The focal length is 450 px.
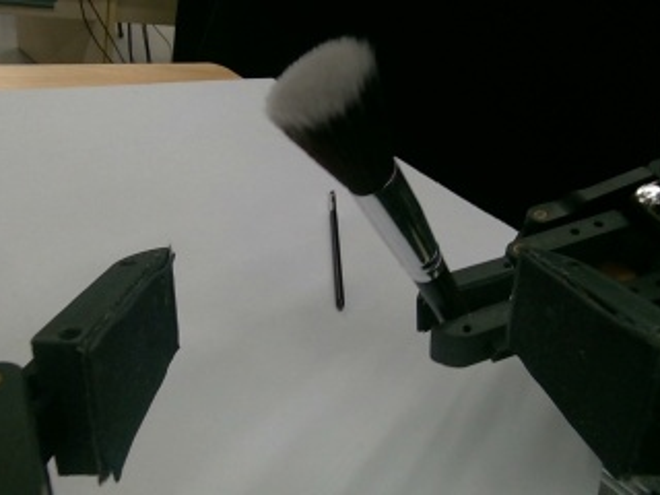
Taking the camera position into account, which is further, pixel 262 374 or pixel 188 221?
pixel 188 221

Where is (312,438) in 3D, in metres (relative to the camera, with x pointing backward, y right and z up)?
(-0.216, -0.009, -0.092)

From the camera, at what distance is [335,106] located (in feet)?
0.283

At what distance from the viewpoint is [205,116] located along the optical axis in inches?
17.64

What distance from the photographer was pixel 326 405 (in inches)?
9.21

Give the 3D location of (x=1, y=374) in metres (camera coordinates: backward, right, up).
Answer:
(-0.061, -0.048, -0.018)

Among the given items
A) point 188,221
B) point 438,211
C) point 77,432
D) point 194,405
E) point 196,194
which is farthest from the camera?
point 438,211

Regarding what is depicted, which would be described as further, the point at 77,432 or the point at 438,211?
the point at 438,211

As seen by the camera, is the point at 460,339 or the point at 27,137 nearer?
the point at 460,339

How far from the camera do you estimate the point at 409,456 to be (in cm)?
22.8

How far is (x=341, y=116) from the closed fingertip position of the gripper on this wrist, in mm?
42

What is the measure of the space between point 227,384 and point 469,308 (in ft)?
0.401

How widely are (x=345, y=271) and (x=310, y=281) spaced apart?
1.34 inches

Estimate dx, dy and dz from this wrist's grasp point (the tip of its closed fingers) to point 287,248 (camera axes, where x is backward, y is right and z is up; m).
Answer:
(-0.213, -0.033, 0.007)

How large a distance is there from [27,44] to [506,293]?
7.084 ft

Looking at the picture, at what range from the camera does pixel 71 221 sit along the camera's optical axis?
267 millimetres

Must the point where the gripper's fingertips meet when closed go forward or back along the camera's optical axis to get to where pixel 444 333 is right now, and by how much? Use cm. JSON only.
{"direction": "forward", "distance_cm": 4.7}

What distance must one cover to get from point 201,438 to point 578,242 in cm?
17.7

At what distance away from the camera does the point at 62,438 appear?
64 mm

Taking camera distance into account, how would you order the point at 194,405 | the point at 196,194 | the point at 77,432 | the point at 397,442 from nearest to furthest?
the point at 77,432 < the point at 194,405 < the point at 397,442 < the point at 196,194

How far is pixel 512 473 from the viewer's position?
0.801 ft

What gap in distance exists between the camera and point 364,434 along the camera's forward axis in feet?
0.750

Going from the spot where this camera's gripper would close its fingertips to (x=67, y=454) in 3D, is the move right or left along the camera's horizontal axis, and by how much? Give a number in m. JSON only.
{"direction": "left", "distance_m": 0.041}

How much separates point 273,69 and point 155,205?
124.7cm

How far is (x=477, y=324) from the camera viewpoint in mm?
161

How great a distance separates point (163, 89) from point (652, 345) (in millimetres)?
490

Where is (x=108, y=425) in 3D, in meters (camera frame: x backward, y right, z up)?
(-0.068, -0.035, -0.028)
